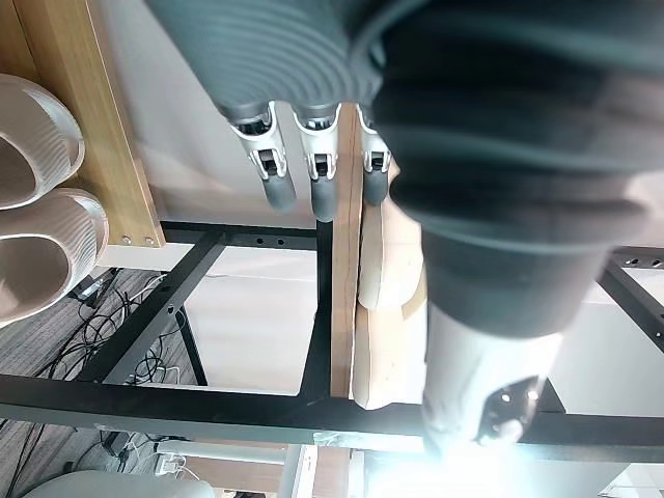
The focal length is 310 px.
The picture puts the spot at pixel (507, 418) at a depth of 6.4 centimetres.
Taking depth into account, the spot at pixel (215, 82) and the spot at pixel (270, 72) are 1.4 centimetres apart.
Of the spot at pixel (270, 72) and the spot at pixel (634, 424), nearest the camera position is the spot at pixel (270, 72).
Comparing the spot at pixel (215, 82) and the spot at pixel (552, 75), the more distant object is the spot at pixel (215, 82).
Weighing the spot at pixel (92, 211) against the spot at pixel (396, 419) for camera distance, the nearer is the spot at pixel (396, 419).
The actual distance between the spot at pixel (92, 211) and the spot at pixel (634, 424) is close to 52.7 centimetres.
The direct distance between the spot at pixel (507, 418) and the spot at pixel (396, 419) works out to 16.0 centimetres.
